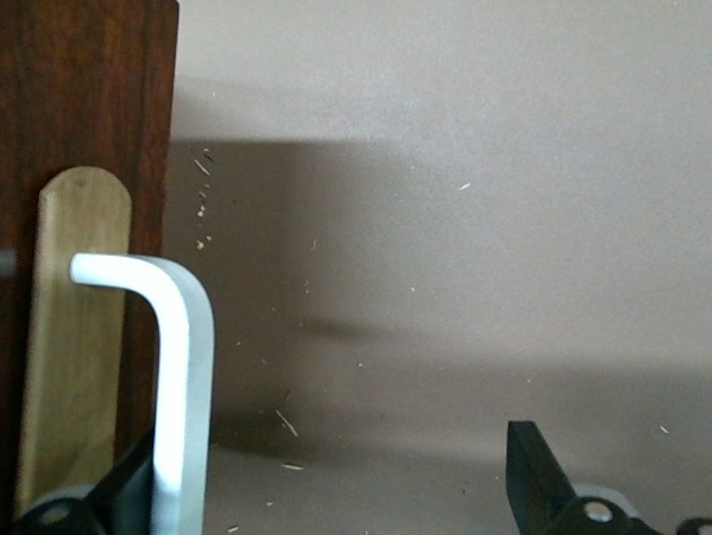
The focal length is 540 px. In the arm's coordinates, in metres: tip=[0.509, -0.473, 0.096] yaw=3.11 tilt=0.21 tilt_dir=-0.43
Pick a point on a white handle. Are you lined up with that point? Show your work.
White handle: pixel (173, 291)
Going straight down, the gripper lands at: (405, 357)
Offset right in the image ~ -0.028 m
Offset up in the image ~ 0.051 m
Image right, in the arm's axes = (cos(yaw), sin(yaw)) = (cos(3.11), sin(3.11)) = (-1.000, 0.032)
Image up, in the arm's axes = (-sin(yaw), cos(yaw)) = (-0.032, -1.000)
Move = offset right * image right + offset up * image up = -0.028 * (-1.000, 0.032) + 0.051 * (-0.032, -1.000) = (0.026, -0.052) m
Goal = tip + move = (0.509, -0.473) + (0.026, -0.052) = (0.535, -0.525) m
Distance to move = sqrt(0.026**2 + (-0.052)**2) = 0.058 m
Lined up (within 0.02 m)? 0.058 >= 0.02, so no
